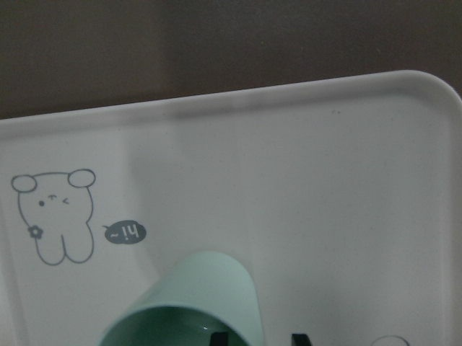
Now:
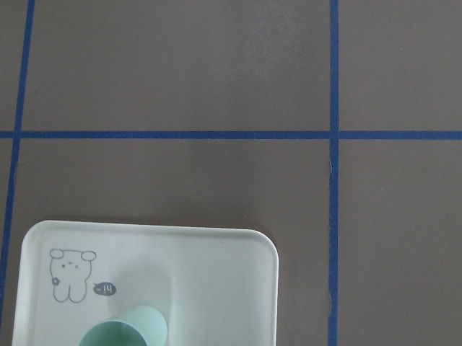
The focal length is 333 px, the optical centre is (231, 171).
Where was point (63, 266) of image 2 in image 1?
[41, 204]
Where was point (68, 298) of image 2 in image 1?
[65, 258]
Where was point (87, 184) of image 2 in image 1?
[47, 43]
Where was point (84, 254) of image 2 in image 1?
[74, 177]
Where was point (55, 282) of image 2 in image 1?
[36, 234]
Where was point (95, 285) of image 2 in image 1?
[107, 228]
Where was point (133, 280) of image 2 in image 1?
[173, 210]
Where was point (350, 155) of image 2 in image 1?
out of view
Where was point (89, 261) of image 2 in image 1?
[86, 187]
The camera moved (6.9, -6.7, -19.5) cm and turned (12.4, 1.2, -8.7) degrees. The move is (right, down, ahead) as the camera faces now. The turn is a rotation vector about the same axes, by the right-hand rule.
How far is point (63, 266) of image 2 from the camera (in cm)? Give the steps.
Same point in image 1: (41, 204)
Lens distortion: small
With the camera's turn undone = (41, 204) rotated by (-12.4, -1.2, 8.7) degrees = (16, 248)
Disparity in x = 16 - 63 = -47 px
Pixels from centre = 16 - 231 = -215 px
Depth = (focal length * move right - pixels from centre * move ahead) / disparity = (333 * 6.9 - (-215) * (-19.5)) / (-47) = (2297.7 - 4192.5) / (-47) = -1894.8 / (-47) = 40.3 cm
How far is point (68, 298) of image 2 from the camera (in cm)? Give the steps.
Same point in image 1: (65, 258)
Lens distortion: small
With the camera's turn undone = (65, 258) rotated by (-12.4, -1.2, 8.7) degrees = (25, 312)
Disparity in x = 25 - 68 = -43 px
Pixels from centre = 25 - 231 = -206 px
Depth = (focal length * move right - pixels from centre * move ahead) / disparity = (333 * 6.9 - (-206) * (-19.5)) / (-43) = (2297.7 - 4017) / (-43) = -1719.3 / (-43) = 40.0 cm
